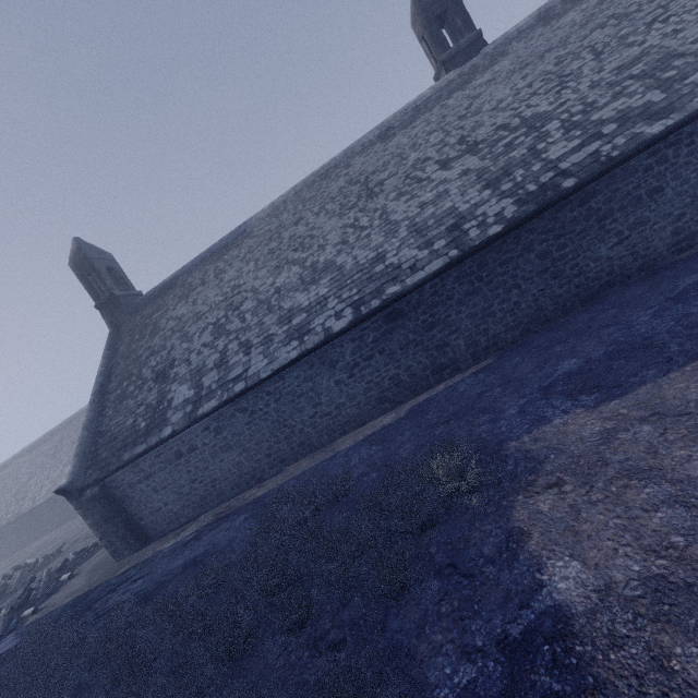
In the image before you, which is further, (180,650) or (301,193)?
(301,193)

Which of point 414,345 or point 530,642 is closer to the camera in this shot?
point 530,642

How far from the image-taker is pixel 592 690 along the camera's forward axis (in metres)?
2.57

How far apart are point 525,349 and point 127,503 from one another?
1375 centimetres

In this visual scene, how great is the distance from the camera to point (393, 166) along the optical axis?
12.9 metres

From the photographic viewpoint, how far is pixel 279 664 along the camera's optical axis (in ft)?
14.4

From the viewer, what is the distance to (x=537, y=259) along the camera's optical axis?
9.19 meters

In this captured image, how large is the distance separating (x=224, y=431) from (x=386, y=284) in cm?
689

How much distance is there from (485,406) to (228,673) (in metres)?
6.15

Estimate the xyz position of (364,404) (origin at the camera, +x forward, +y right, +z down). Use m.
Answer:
(10.49, 0.48, 1.66)

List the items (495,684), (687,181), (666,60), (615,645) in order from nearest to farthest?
1. (615,645)
2. (495,684)
3. (687,181)
4. (666,60)

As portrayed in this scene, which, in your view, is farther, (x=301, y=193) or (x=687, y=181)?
(x=301, y=193)

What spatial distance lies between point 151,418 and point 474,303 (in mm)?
11264

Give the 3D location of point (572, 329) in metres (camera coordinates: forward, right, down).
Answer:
(8.41, 5.37, -0.46)

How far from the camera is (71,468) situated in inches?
490

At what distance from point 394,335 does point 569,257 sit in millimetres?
4962

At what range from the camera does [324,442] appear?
10883 millimetres

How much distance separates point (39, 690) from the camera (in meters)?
6.25

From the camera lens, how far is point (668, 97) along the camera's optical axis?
859cm

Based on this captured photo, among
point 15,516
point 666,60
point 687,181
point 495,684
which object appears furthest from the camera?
point 15,516

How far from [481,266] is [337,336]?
4.35 m

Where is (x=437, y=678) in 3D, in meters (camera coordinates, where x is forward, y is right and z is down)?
(3.23, 0.82, 3.05)

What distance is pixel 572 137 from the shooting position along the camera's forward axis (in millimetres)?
9398
